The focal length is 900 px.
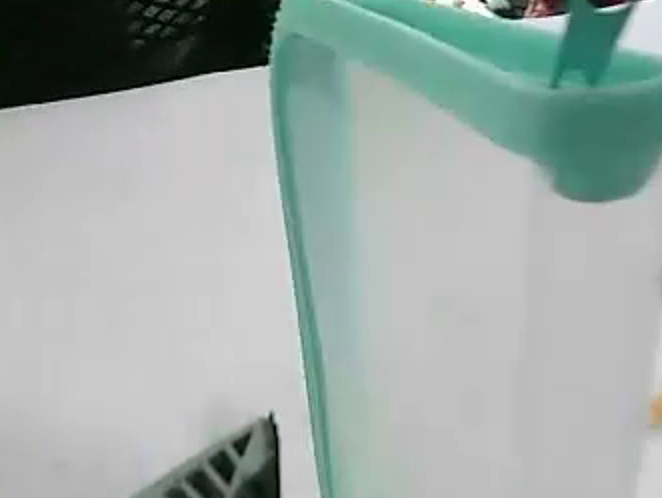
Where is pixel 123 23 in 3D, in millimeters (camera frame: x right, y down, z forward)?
(-187, -203, 818)

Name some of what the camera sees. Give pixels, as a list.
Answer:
- pouch (491, 387)

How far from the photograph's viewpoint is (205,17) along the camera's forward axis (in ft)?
2.797

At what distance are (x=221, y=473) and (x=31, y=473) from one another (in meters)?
0.260

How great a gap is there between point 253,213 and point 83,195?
0.090 m

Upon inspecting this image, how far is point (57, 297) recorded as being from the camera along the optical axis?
0.419 metres

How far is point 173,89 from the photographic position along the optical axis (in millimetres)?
561

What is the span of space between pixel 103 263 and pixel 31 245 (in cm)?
3.9

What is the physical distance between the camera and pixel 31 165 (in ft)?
1.623

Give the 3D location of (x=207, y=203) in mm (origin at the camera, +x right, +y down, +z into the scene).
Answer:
(-66, -24, 478)

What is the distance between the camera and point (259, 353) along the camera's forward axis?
1.309ft

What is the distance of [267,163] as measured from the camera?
1.665 feet

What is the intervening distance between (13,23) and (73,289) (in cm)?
44.0

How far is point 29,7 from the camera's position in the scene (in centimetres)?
77.9

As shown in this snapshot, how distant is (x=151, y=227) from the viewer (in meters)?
0.461
